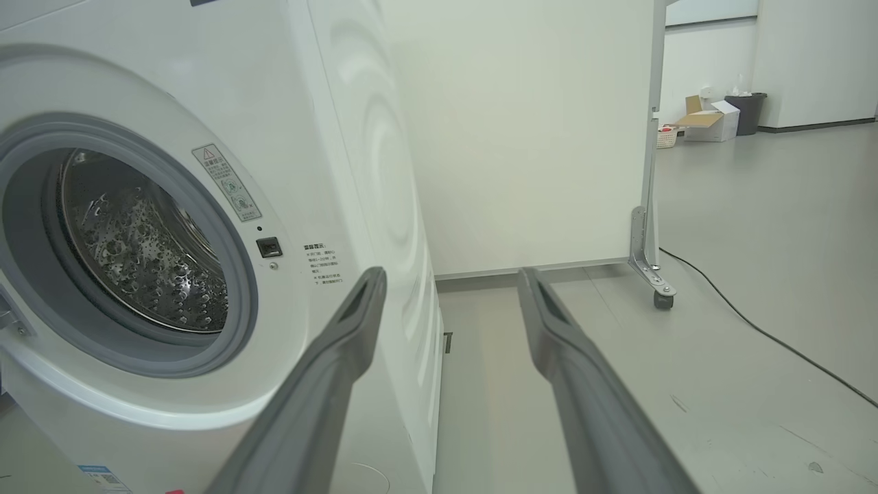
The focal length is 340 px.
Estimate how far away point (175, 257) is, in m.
0.688
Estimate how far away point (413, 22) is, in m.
0.753
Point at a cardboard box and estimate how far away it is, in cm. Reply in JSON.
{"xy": [711, 124], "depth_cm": 250.9}
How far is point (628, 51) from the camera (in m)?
0.745
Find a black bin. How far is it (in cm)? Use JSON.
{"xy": [748, 103], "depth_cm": 252.9}
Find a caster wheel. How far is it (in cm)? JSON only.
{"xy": [662, 300], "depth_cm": 82.2}
